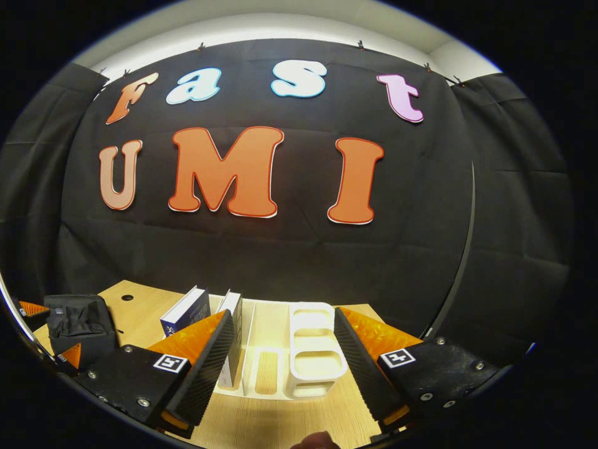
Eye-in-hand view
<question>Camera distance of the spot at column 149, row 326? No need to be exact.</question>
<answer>About 40 cm.</answer>
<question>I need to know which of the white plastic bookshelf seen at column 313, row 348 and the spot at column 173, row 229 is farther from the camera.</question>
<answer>The spot at column 173, row 229.</answer>
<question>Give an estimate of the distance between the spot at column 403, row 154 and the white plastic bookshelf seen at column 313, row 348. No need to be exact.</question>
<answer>About 66 cm.</answer>
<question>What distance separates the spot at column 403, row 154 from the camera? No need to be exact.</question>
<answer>About 57 cm.</answer>
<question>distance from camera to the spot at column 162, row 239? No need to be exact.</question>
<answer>About 58 cm.</answer>
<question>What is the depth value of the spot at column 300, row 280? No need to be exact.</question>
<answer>About 65 cm.</answer>
